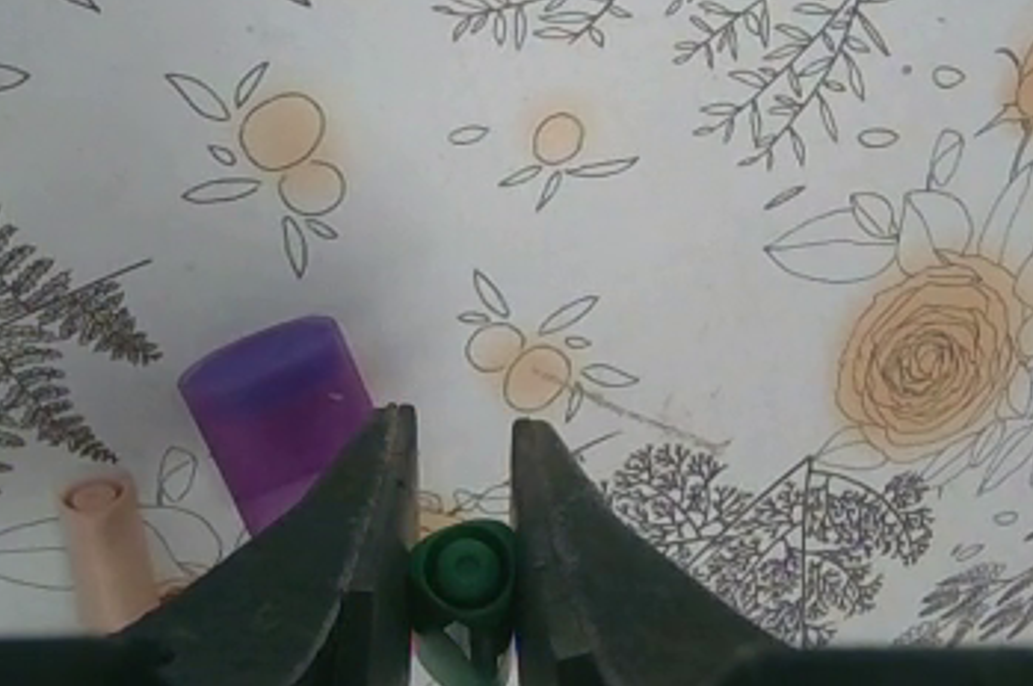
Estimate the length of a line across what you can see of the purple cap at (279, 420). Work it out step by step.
Actual size ≈ 2.6 cm
Opposite edges: (211, 454), (360, 382)
Size in pixels = √((360 - 211)² + (454 - 382)²) = 165 px
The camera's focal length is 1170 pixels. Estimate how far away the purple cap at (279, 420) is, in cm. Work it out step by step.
Distance = focal length · actual size / size in pixels = 1170 · 2.6 / 165 = 18.4 cm
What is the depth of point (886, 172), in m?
0.200
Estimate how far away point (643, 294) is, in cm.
19.8
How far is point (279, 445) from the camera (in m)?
0.176
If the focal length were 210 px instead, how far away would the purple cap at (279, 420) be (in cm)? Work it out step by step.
Distance = focal length · actual size / size in pixels = 210 · 2.6 / 165 = 3.3 cm
